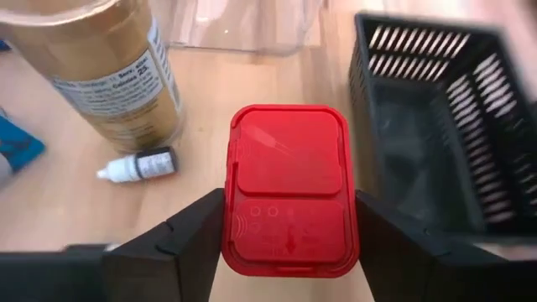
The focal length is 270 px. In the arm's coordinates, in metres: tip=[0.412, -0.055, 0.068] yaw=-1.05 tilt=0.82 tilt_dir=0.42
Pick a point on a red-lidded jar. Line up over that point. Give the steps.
Red-lidded jar: pixel (289, 193)
Spot straight below the gripper: (292, 198)
Gap right in the image ≈ -0.004 m
Gap up in the image ≈ -0.002 m
Image right, in the arm's axes = (cos(yaw), sin(yaw)) = (cos(-1.05), sin(-1.05)) = (0.498, -0.867)
Image up, in the arm's axes = (-sin(yaw), cos(yaw)) = (0.867, 0.498)
Move = gap right × image right + gap up × image up = -0.004 × (0.498, -0.867) + (-0.002) × (0.867, 0.498) = (-0.004, 0.002) m
Goal = tip + move = (0.412, -0.055) + (-0.004, 0.002) = (0.408, -0.053) m
Distance to move = √((-0.004)² + 0.002²) = 0.004 m
Lined up to begin with (within 0.02 m)? 0.004 < 0.02, so yes
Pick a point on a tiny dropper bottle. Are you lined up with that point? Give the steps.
Tiny dropper bottle: pixel (138, 164)
Spot straight below the gripper: (292, 198)
Gap right in the image ≈ -0.085 m
Gap up in the image ≈ 0.036 m
Image right, in the arm's axes = (cos(yaw), sin(yaw)) = (cos(-1.05), sin(-1.05)) = (0.498, -0.867)
Image up, in the arm's axes = (-sin(yaw), cos(yaw)) = (0.867, 0.498)
Move = gap right × image right + gap up × image up = -0.085 × (0.498, -0.867) + 0.036 × (0.867, 0.498) = (-0.011, 0.092) m
Goal = tip + move = (0.412, -0.055) + (-0.011, 0.092) = (0.401, 0.037) m
Distance to move = √((-0.011)² + 0.092²) = 0.093 m
Lined up (within 0.02 m)? 0.093 ≥ 0.02, so no
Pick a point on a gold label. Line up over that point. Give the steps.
Gold label: pixel (110, 76)
Spot straight below the gripper: (292, 198)
Gap right in the image ≈ -0.079 m
Gap up in the image ≈ 0.049 m
Image right, in the arm's axes = (cos(yaw), sin(yaw)) = (cos(-1.05), sin(-1.05)) = (0.498, -0.867)
Image up, in the arm's axes = (-sin(yaw), cos(yaw)) = (0.867, 0.498)
Move = gap right × image right + gap up × image up = -0.079 × (0.498, -0.867) + 0.049 × (0.867, 0.498) = (0.003, 0.093) m
Goal = tip + move = (0.412, -0.055) + (0.003, 0.093) = (0.415, 0.038) m
Distance to move = √(0.003² + 0.093²) = 0.093 m
Lined up to begin with (within 0.02 m)? 0.093 ≥ 0.02, so no
